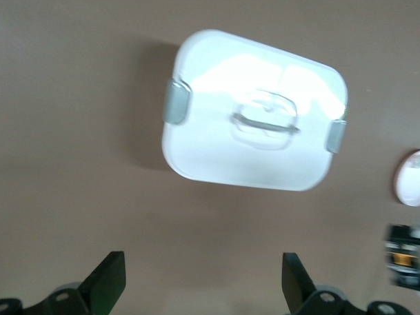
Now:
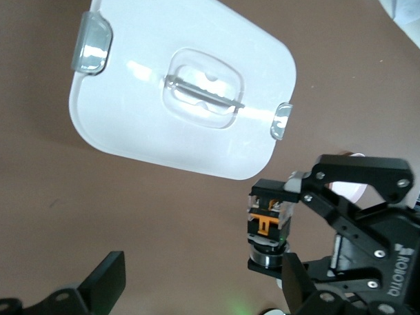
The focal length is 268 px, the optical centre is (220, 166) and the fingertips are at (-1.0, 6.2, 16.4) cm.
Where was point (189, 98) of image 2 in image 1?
[251, 129]
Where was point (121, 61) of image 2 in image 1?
[198, 109]
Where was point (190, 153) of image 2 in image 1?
[256, 173]
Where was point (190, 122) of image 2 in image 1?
[254, 148]
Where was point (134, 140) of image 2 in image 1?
[211, 168]
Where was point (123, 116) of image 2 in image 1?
[202, 151]
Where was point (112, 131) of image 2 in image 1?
[195, 163]
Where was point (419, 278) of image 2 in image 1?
out of view
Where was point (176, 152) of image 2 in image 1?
[245, 173]
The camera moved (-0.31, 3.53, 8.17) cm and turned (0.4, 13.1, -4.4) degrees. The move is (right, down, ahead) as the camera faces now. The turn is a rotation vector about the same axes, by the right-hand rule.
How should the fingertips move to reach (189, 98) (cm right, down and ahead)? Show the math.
In image 1: (251, 129)
Lens distortion: small
Corrected for the turn = (251, 129) rotated by (-0.4, -13.1, 4.4) degrees = (192, 131)
Disparity in y = 131 - 98 = 33 px
Pixels from centre = 131 - 166 = -35 px
Depth = (focal length · move down - pixels from centre · move ahead) / disparity = (268 · 3.53 - (-35) · 8.17) / 33 = (946.04 - (-285.95)) / 33 = 1231.99 / 33 = 37.3 cm
Right of the camera = (x - centre x) · depth / focal length = (189 - 220) · 37.3 / 268 = -4.3 cm
Down from the camera = (y - centre y) · depth / focal length = (98 - 166) · 37.3 / 268 = -9.5 cm
Offset = (right, down, depth) - fingertips = (-4.3, -9.5, 37.3) - (-1.0, 6.2, 16.4) = (-3.3, -15.7, 20.9) cm
Would closing now pinch that exact spot? no
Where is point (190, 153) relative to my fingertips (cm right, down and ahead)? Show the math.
In image 1: (256, 173)
Lens distortion: small
Corrected for the turn = (256, 173) rotated by (-0.4, -13.1, 4.4) degrees = (194, 175)
Disparity in y = 175 - 153 = 22 px
Pixels from centre = 175 - 166 = 9 px
Depth = (focal length · move down - pixels from centre · move ahead) / disparity = (268 · 3.53 - 9 · 8.17) / 22 = (946.04 - 73.53) / 22 = 872.51 / 22 = 39.7 cm
Right of the camera = (x - centre x) · depth / focal length = (190 - 220) · 39.7 / 268 = -4.4 cm
Down from the camera = (y - centre y) · depth / focal length = (153 - 166) · 39.7 / 268 = -1.9 cm
Offset = (right, down, depth) - fingertips = (-4.4, -1.9, 39.7) - (-1.0, 6.2, 16.4) = (-3.4, -8.1, 23.3) cm
Would closing now pinch that exact spot? no
